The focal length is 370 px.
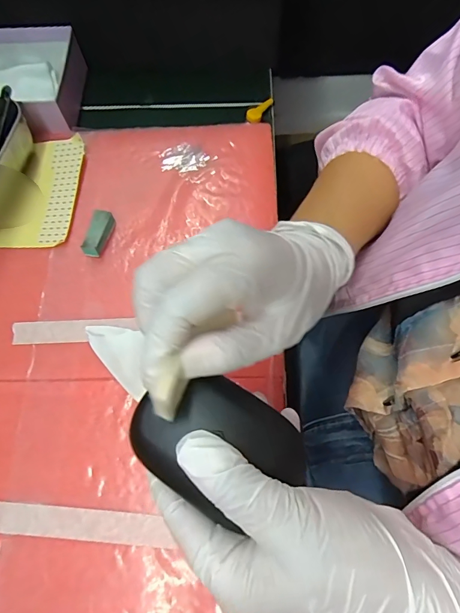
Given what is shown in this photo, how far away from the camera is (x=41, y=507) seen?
0.26m

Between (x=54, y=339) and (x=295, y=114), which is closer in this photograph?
(x=54, y=339)

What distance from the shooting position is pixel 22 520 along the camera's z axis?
25.5cm

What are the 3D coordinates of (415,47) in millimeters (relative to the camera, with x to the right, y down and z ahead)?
(373, -520, 772)

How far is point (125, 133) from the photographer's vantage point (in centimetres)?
39.1

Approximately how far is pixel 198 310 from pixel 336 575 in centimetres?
11.6

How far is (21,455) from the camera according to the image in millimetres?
272

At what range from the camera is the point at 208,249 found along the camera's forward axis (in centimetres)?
17.1

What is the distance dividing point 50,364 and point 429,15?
0.89 m

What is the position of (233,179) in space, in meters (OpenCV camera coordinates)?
(0.003, -0.123, 0.368)

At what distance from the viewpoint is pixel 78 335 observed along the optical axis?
30.7 centimetres

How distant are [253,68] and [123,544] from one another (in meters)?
0.50

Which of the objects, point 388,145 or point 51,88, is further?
point 51,88

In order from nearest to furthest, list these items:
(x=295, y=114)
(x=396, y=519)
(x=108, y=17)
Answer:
(x=396, y=519) < (x=108, y=17) < (x=295, y=114)

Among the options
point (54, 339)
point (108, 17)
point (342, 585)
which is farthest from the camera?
point (108, 17)

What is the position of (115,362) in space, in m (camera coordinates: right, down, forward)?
(-0.091, 0.044, 0.295)

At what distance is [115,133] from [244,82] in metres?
0.19

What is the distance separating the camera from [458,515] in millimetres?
169

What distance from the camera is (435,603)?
0.456ft

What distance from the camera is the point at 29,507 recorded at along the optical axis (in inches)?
10.15

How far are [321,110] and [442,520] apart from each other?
2.835 feet

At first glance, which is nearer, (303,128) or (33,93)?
(33,93)

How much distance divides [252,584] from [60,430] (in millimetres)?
192
